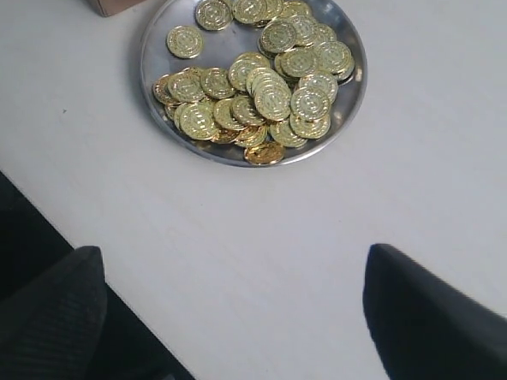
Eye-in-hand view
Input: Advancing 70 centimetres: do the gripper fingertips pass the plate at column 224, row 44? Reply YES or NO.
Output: YES
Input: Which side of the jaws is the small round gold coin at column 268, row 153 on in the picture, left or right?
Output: Right
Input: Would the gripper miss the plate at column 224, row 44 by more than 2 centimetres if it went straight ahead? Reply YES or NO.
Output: YES
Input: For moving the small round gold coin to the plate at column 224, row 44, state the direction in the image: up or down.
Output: Up
